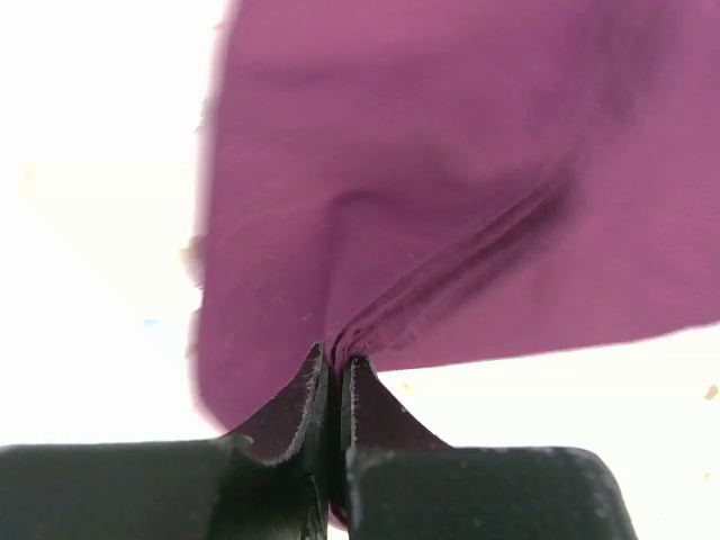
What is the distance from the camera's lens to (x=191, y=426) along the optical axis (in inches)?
8.85

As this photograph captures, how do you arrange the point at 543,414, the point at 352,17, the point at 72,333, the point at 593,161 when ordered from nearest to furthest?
the point at 352,17, the point at 72,333, the point at 593,161, the point at 543,414

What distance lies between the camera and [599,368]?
10.45 inches

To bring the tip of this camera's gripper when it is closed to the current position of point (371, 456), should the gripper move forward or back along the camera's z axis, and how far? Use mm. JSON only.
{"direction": "back", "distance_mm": 115}

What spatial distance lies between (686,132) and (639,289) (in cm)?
8.9

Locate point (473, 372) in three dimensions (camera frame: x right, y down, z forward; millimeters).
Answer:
(60, 56, 247)

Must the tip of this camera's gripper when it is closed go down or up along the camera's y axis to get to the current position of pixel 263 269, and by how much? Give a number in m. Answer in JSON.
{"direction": "up", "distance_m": 0.026}

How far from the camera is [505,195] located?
0.219 metres

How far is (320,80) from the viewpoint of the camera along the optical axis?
0.184m

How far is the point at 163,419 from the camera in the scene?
0.219m

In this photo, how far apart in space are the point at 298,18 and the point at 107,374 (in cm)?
18.1

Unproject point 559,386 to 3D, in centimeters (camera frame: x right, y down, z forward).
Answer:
(11.6, 6.8, 26.3)

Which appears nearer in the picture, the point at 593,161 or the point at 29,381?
the point at 29,381

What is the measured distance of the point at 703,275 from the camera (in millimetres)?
264

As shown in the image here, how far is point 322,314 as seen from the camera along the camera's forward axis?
21.3cm

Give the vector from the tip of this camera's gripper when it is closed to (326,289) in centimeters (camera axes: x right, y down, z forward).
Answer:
(-1.1, -1.7, 6.4)

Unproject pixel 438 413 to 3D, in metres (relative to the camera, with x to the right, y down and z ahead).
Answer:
(0.041, 0.080, 0.251)

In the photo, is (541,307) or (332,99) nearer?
(332,99)

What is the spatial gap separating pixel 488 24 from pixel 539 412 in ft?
0.704

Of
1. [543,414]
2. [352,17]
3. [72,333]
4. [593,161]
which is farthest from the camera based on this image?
[543,414]

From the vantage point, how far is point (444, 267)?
22.1cm

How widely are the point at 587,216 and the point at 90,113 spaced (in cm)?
24.1

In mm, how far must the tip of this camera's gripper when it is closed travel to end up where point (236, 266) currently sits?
78

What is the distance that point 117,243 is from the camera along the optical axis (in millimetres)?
192

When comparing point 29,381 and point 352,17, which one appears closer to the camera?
point 352,17

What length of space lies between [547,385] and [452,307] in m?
0.085

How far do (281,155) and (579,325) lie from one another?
19.1 cm
